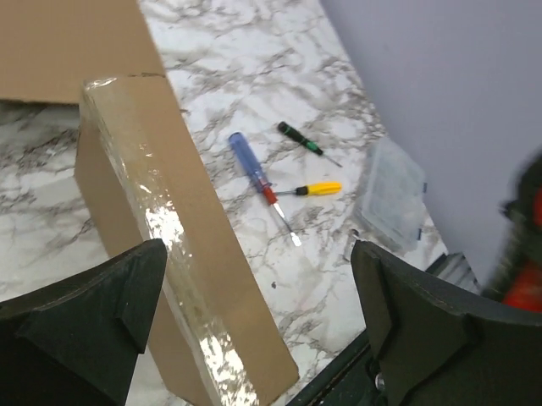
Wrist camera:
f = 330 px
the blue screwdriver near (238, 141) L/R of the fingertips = left
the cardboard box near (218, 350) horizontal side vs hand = left
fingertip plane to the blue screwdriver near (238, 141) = 12.4 in
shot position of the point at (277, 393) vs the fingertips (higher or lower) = lower
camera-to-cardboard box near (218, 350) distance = 8.7 in
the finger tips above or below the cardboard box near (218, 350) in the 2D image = above
